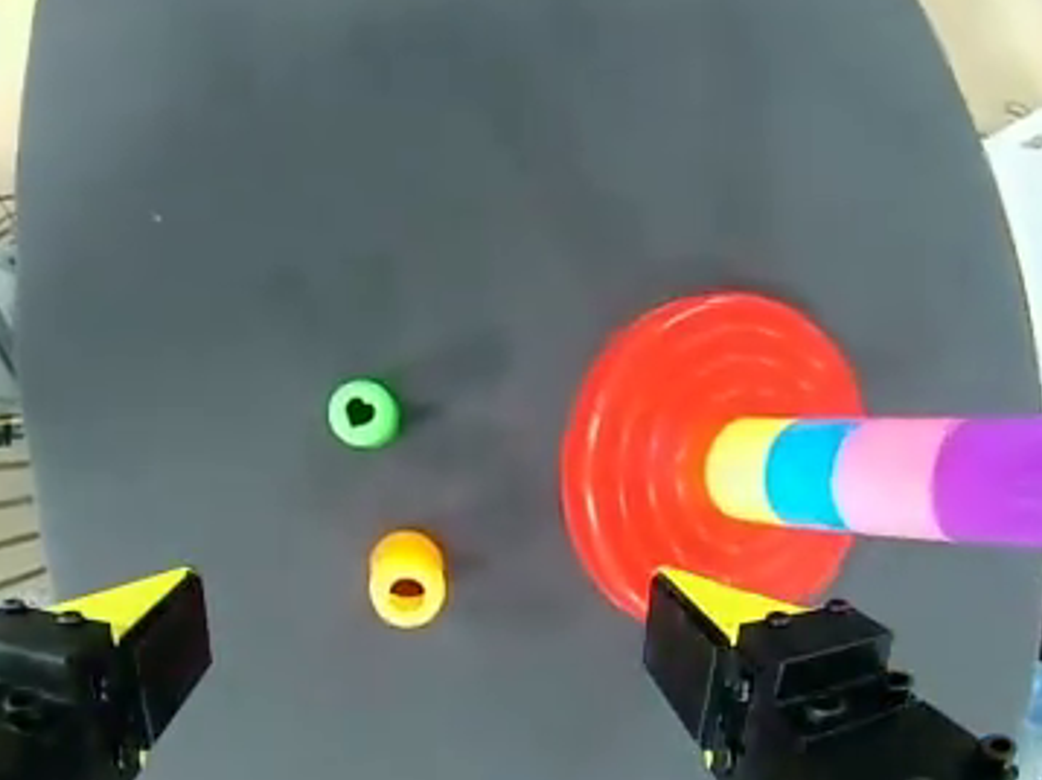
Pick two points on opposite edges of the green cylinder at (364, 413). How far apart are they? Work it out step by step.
Actual span ≈ 2.8 cm
Edge pixels: (327, 413), (403, 413)
Span in the image = 403 - 327 = 76 px
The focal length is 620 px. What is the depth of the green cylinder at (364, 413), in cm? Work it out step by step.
Depth = focal length · actual span / span in the image = 620 · 2.8 / 76 = 22.8 cm
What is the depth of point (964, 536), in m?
0.120
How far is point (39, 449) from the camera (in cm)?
26.5
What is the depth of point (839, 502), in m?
0.170
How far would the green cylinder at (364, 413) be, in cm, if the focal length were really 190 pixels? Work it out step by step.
Depth = focal length · actual span / span in the image = 190 · 2.8 / 76 = 7.0 cm
